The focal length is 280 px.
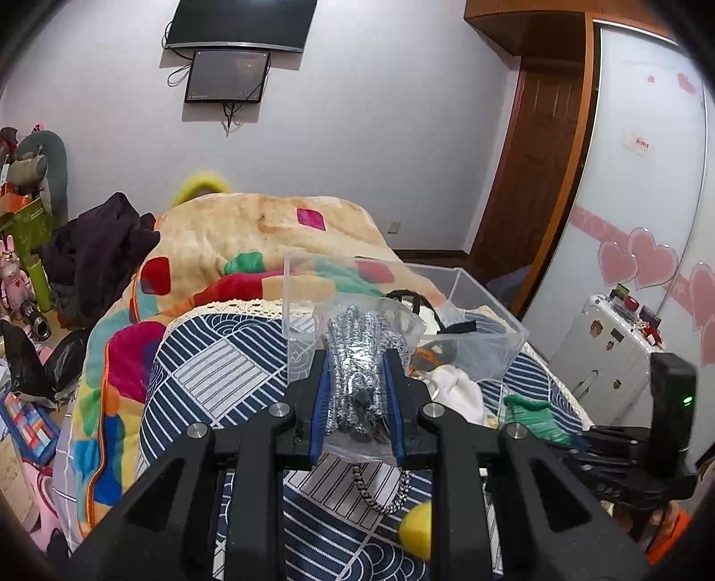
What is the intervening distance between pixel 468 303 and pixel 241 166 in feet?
4.55

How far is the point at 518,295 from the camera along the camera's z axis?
51.62 inches

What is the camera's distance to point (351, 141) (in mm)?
1476

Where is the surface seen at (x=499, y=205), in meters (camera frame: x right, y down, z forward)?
(1.180, -0.700, 2.007)

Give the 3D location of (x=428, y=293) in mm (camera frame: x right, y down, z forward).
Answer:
(104, 6, 403)

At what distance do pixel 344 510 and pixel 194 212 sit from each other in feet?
2.50

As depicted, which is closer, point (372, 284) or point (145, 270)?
point (372, 284)

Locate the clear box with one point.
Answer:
[474,291]

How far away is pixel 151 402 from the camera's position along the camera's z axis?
0.597 ft

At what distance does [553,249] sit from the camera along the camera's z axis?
43.97 inches

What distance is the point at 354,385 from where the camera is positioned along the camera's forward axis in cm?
11.1

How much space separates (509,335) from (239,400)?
0.27 metres

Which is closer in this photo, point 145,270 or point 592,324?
point 145,270

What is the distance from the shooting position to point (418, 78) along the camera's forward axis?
136.8 centimetres

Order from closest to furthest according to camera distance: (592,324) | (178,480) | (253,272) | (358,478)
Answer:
(178,480)
(358,478)
(253,272)
(592,324)

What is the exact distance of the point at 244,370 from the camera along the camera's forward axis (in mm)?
238

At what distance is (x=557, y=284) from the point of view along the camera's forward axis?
1.11m

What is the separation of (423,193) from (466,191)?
1.548 ft
